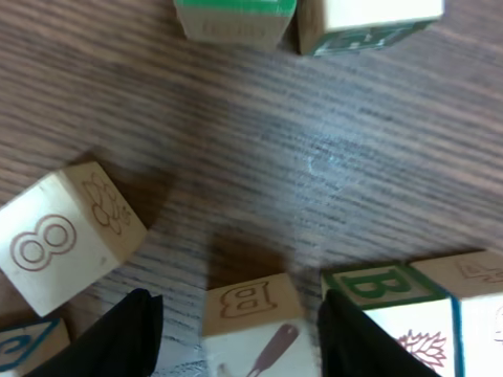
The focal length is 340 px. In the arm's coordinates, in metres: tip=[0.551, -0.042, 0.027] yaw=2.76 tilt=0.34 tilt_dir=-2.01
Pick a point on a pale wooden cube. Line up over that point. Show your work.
Pale wooden cube: pixel (65, 231)
Going straight down, the gripper lands at: (224, 272)
Offset right in the image: about -0.043 m
Offset up in the image: about 0.021 m
Image right, in the arm's axes = (cos(yaw), sin(yaw)) = (cos(2.76), sin(2.76)) = (-0.928, 0.372)
Image up, in the arm's axes = (-sin(yaw), cos(yaw)) = (-0.372, -0.928)
Move = offset right * image right + offset up * image up = -0.043 * (-0.928, 0.372) + 0.021 * (-0.372, -0.928) = (0.032, -0.035) m
Goal = tip + move = (0.551, -0.042) + (0.032, -0.035) = (0.583, -0.077) m
Length of the move = sqrt(0.032^2 + (-0.035)^2) = 0.047 m
Lined up before the move (within 0.02 m)? 0.047 >= 0.02, so no
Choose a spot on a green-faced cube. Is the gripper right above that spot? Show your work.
Green-faced cube: pixel (402, 302)
Going straight down, the gripper lands at: (224, 272)
Offset right in the image: about 0.050 m
Offset up in the image: about 0.002 m
Image right, in the arm's axes = (cos(yaw), sin(yaw)) = (cos(2.76), sin(2.76)) = (-0.928, 0.372)
Image up, in the arm's axes = (-sin(yaw), cos(yaw)) = (-0.372, -0.928)
Move = offset right * image right + offset up * image up = 0.050 * (-0.928, 0.372) + 0.002 * (-0.372, -0.928) = (-0.047, 0.017) m
Goal = tip + move = (0.551, -0.042) + (-0.047, 0.017) = (0.504, -0.025) m
Length of the move = sqrt((-0.047)^2 + 0.017^2) = 0.050 m
Lined up (within 0.02 m)? 0.050 >= 0.02, so no
